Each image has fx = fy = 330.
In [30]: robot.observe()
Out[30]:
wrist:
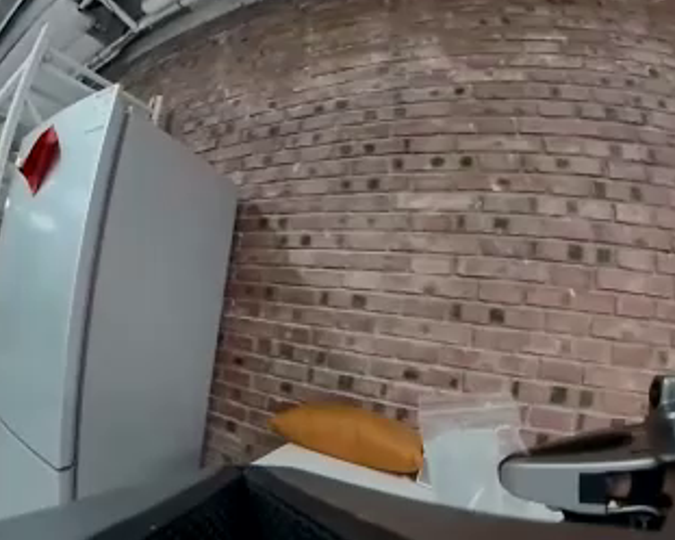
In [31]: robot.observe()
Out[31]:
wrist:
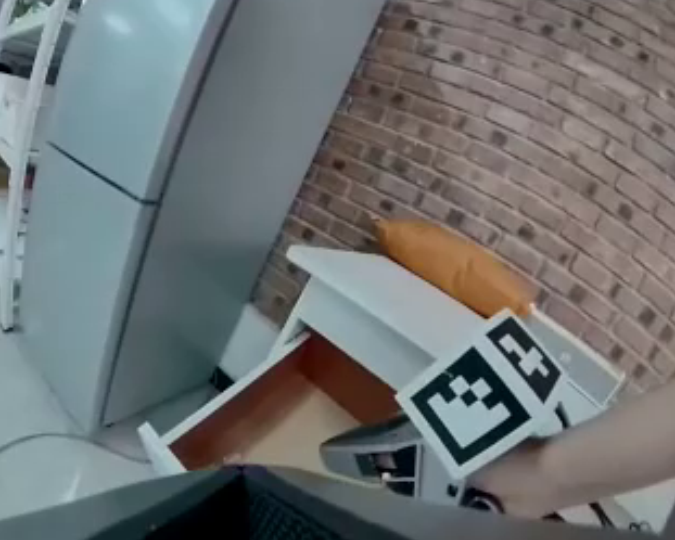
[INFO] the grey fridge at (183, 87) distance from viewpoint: 0.450 m
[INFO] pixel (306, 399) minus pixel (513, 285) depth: -0.183 m
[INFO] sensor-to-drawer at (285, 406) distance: 0.476 m
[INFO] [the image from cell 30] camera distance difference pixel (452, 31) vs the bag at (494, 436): 0.815 m
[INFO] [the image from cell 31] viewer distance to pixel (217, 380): 1.119 m
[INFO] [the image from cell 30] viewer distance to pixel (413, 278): 0.914 m
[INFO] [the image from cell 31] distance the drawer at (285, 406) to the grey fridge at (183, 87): 0.532 m
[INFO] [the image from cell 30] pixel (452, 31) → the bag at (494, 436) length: 1.262 m
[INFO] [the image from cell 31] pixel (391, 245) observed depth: 0.775 m
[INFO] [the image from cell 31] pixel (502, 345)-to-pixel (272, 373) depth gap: 0.258 m
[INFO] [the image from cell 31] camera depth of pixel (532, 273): 0.818 m
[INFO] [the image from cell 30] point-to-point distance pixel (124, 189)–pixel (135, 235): 0.104 m
